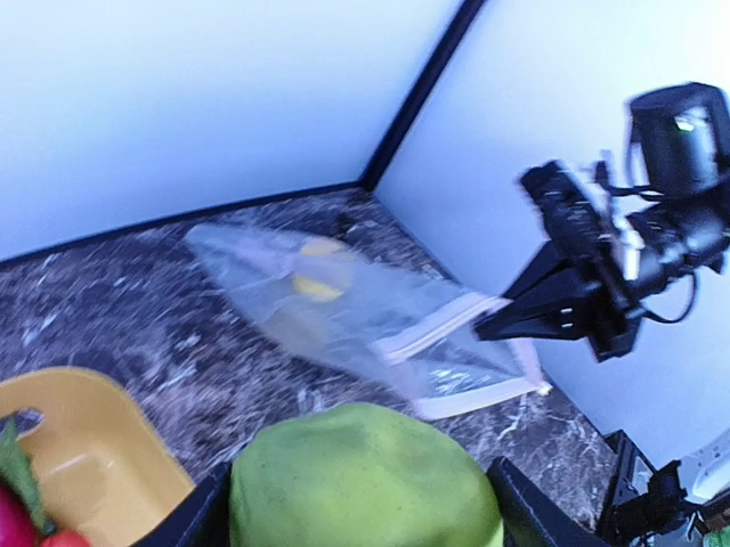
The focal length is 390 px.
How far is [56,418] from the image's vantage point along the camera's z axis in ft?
0.68

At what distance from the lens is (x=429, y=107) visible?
699 mm

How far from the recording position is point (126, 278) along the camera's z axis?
385 mm

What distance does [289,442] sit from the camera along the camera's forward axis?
79 millimetres

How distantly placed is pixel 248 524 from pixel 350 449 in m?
0.03

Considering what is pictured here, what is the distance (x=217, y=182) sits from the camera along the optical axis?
527 millimetres

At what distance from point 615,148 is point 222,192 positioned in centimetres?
62.0

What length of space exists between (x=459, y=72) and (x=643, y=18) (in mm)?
356

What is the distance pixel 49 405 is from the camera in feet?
0.64

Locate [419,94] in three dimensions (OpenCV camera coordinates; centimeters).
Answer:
(12.0, -33.8, 67.5)

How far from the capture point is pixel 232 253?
0.46m

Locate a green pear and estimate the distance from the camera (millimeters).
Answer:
(365, 479), 69 millimeters

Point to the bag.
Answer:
(342,309)

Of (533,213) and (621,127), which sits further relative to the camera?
(533,213)

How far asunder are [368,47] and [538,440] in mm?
633

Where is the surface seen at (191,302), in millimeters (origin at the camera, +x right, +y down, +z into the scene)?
(-182, 31, 407)

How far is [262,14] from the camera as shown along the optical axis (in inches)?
14.64

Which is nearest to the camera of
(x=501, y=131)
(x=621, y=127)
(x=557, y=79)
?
(x=621, y=127)

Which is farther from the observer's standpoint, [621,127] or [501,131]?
[501,131]
